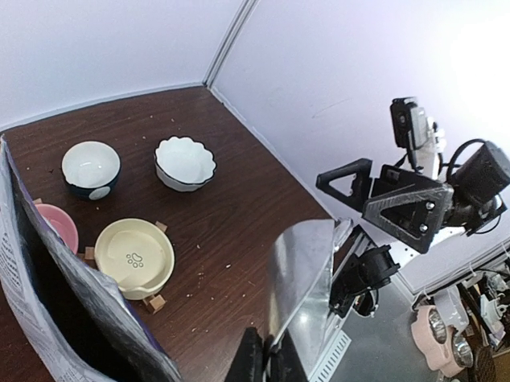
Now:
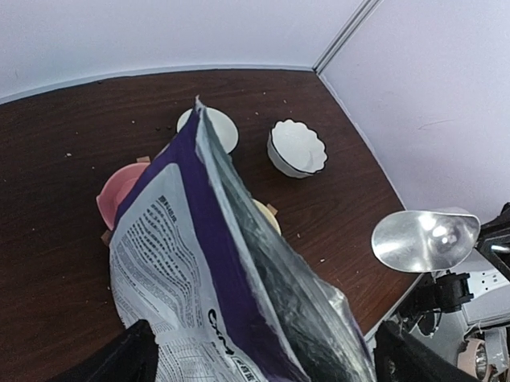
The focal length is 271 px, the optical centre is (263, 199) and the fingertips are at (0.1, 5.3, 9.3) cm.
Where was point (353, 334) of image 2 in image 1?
[135, 319]
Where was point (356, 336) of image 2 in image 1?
[139, 321]
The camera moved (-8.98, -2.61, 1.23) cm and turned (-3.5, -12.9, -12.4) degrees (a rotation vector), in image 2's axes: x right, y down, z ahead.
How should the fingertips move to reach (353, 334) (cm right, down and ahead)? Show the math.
Same point in image 1: (135, 319)
Lens distortion: too large to triangulate
Depth ≈ 11.2 cm
Right of the camera ≈ 4.2 cm
Down from the camera ≈ 6.4 cm
Offset = (right, down, depth) - fingertips = (4.2, 6.4, 11.2) - (0.1, 5.3, 9.3) = (4.1, 1.1, 1.9) cm
Is that point where the fingertips would close? maybe
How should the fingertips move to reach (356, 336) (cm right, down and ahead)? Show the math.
Same point in image 1: (139, 321)
Lens distortion: too large to triangulate
Depth ≈ 11.2 cm
Right of the camera ≈ 4.4 cm
Down from the camera ≈ 6.5 cm
Offset = (right, down, depth) - fingertips = (4.4, 6.5, 11.2) - (0.1, 5.3, 9.3) = (4.3, 1.2, 1.9) cm
Is that point where the fingertips would close? no
